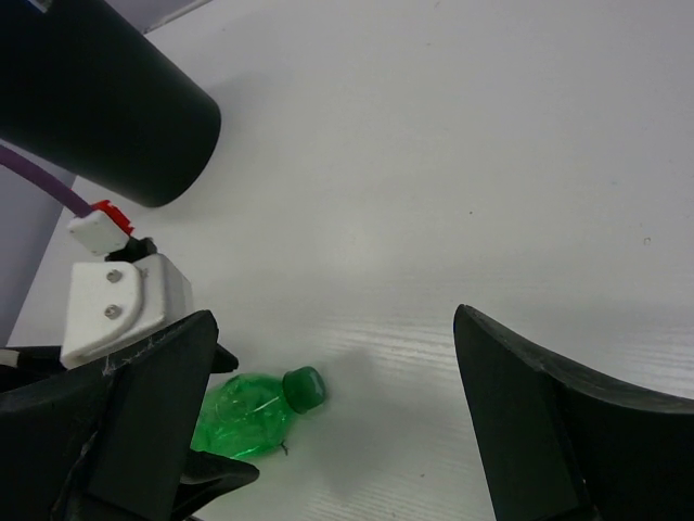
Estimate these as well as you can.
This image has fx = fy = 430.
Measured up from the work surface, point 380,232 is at 0.000 m.
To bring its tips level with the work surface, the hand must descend 0.166 m.
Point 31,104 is 0.184 m above the work surface.
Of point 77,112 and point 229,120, point 77,112 is higher.
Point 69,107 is 0.160 m above the work surface.
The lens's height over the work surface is 0.287 m.
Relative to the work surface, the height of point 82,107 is 0.151 m.
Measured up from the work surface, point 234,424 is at 0.027 m.
